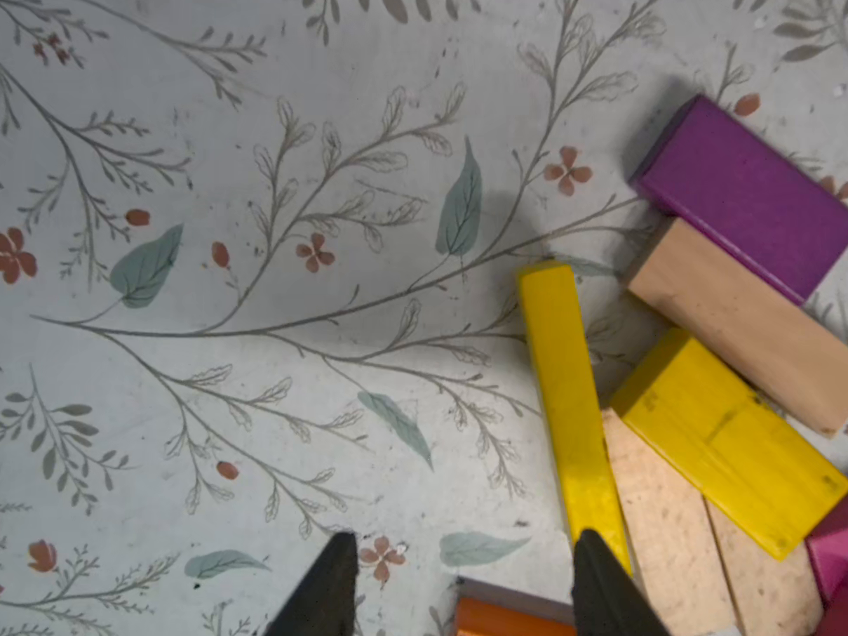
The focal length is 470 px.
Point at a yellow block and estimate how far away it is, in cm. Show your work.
Position in the image: (683, 401)
Edges: (692, 483), (764, 405)
Size in pixels = √((764 - 692)² + (483 - 405)²) = 106 px
True size ≈ 2.7 cm
Depth = focal length × true size / size in pixels = 470 × 2.7 / 106 = 12.0 cm
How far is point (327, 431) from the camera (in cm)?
16.4
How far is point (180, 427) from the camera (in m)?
0.167
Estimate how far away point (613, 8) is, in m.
0.145
